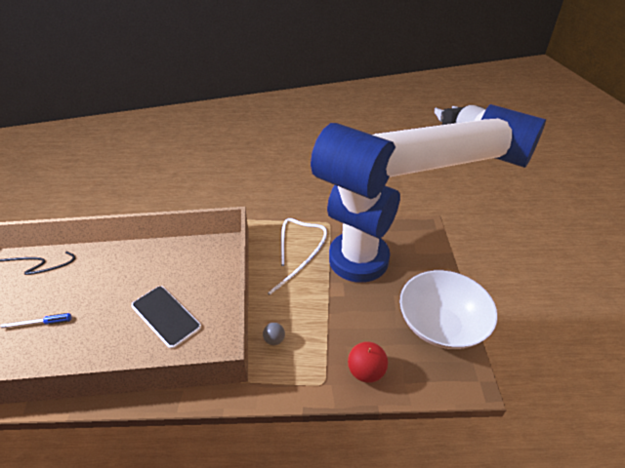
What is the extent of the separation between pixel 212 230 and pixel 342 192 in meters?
0.39

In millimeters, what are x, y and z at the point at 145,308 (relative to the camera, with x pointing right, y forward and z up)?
(-336, 942, -151)

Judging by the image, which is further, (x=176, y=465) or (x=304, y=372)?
(x=176, y=465)

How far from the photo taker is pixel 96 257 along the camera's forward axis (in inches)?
41.57

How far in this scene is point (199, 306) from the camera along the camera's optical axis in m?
0.95

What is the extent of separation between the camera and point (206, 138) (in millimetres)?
2813

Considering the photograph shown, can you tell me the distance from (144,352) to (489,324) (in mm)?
651

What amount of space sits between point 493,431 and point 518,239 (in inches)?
38.20

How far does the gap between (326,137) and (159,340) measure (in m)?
0.50

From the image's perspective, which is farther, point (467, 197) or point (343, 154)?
point (467, 197)

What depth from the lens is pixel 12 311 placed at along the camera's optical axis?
94.8cm

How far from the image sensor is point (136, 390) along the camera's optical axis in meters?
0.82

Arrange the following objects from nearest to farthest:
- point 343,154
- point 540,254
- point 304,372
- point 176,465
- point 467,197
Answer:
point 343,154
point 304,372
point 176,465
point 540,254
point 467,197

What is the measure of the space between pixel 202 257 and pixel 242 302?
23.0cm

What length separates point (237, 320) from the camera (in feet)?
3.05

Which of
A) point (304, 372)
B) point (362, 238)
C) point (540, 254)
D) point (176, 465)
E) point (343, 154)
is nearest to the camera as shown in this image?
point (343, 154)

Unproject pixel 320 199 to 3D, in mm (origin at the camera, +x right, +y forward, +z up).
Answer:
(43, 2393, 178)

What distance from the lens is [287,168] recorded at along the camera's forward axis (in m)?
2.59

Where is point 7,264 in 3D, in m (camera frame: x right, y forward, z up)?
(-0.681, 1.042, -0.069)

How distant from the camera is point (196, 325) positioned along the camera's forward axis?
2.992 ft

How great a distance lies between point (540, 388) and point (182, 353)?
4.354 feet

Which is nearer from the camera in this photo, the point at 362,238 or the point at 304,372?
the point at 304,372

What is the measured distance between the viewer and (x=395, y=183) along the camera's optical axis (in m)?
2.48
